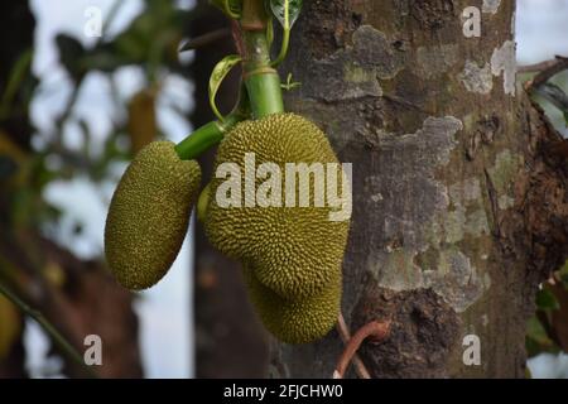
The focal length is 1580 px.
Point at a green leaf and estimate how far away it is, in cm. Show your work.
Position in the image: (220, 77)
Endpoints: (211, 107), (230, 54)
Apparent size = √((230 − 211)² + (107 − 54)²) = 56 px
Physical size ≈ 6.3 cm
Distance = focal length × physical size ÷ apparent size = 1580 × 6.3 ÷ 56 = 177.8 cm
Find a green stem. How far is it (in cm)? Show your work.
Position in the image: (213, 130)
Endpoints: (179, 157), (248, 102)
Apparent size = √((248 − 179)² + (157 − 102)²) = 88 px
Physical size ≈ 9.9 cm
Distance = focal length × physical size ÷ apparent size = 1580 × 9.9 ÷ 88 = 177.8 cm
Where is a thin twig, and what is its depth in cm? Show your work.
Position in the image: (356, 359)
Endpoints: (340, 313), (365, 378)
Apparent size = √((365 − 340)² + (378 − 313)²) = 70 px
Physical size ≈ 7.8 cm
Distance = focal length × physical size ÷ apparent size = 1580 × 7.8 ÷ 70 = 176.1 cm
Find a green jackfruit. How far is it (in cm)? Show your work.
Position in the image: (283, 227)
Endpoints: (264, 118), (297, 298)
Apparent size = √((297 − 264)² + (298 − 118)²) = 183 px
Physical size ≈ 19.0 cm
Distance = focal length × physical size ÷ apparent size = 1580 × 19.0 ÷ 183 = 164.0 cm
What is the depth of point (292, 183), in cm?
163.3
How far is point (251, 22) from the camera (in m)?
1.732
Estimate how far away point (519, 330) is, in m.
1.854
